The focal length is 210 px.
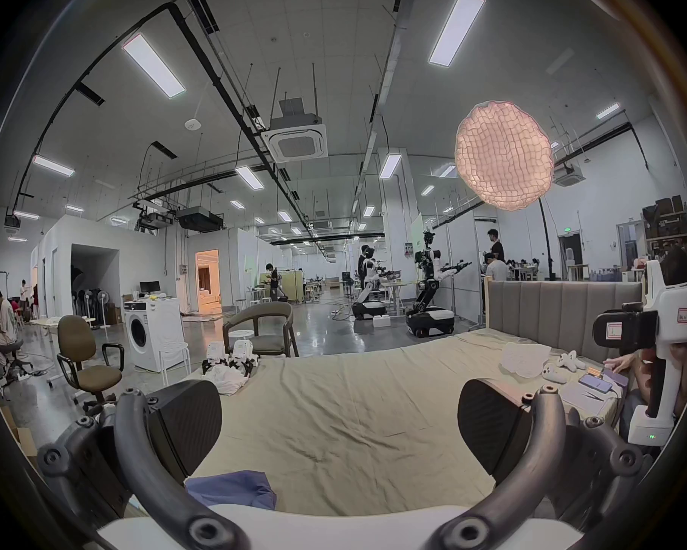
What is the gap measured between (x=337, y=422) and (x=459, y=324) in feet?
10.593

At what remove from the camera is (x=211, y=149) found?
4945 millimetres

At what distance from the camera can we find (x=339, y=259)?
8517mm

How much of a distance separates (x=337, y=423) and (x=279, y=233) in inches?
326.69

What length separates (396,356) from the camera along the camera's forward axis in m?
1.148

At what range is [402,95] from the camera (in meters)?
3.853

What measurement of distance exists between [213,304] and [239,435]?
7.707 m

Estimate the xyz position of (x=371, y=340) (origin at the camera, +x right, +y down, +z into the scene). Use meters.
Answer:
(0.421, 0.979, 3.077)

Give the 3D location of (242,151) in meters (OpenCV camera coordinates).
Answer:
(-3.027, -3.739, 5.324)

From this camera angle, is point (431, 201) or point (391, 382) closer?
point (391, 382)

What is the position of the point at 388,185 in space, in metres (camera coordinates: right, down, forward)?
(1.498, -2.968, 6.584)

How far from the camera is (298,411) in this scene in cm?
67.5

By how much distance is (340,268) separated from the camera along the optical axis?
8482 mm

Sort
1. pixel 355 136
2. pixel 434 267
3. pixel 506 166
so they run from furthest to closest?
pixel 355 136 → pixel 434 267 → pixel 506 166

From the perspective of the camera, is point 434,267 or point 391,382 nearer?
point 391,382

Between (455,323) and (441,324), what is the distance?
2.354 feet

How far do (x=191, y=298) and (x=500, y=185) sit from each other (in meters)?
8.550

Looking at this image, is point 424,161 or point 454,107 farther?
point 424,161

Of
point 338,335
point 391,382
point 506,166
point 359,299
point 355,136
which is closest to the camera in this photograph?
point 391,382

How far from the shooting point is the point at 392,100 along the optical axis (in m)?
4.066

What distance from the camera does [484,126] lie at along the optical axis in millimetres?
1091

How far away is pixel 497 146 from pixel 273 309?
237.8cm

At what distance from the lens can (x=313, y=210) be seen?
8717 mm
